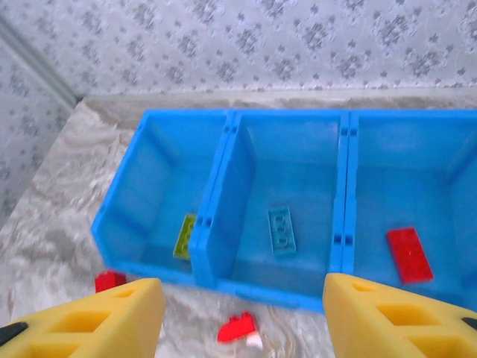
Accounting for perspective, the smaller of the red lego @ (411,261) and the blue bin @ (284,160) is the red lego.
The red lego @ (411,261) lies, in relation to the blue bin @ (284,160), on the right side of it in the image.
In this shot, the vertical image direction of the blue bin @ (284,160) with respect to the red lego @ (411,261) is up.
